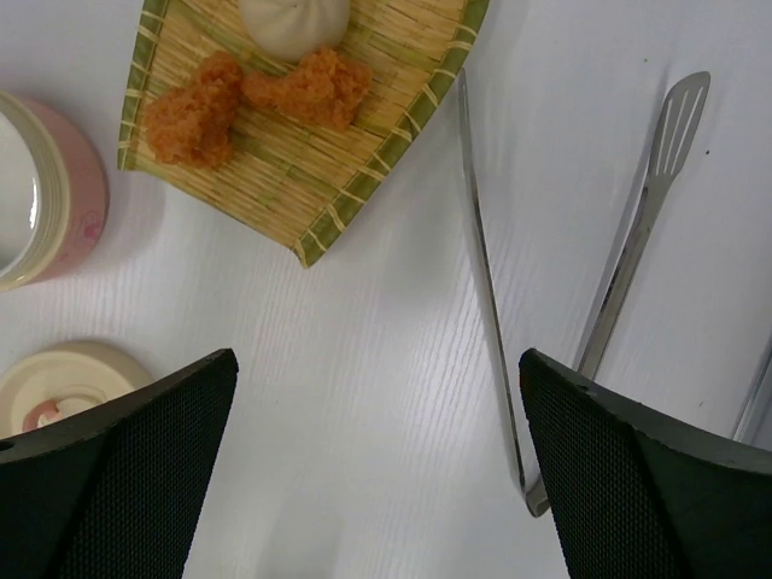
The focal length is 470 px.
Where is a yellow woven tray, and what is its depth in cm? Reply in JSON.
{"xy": [362, 169], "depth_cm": 26.3}
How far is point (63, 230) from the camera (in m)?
0.259
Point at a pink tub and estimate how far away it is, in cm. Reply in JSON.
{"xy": [60, 193], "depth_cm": 25.4}
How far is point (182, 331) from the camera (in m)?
0.310
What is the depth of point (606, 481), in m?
0.093
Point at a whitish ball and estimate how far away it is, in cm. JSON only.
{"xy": [296, 21], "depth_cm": 24.2}
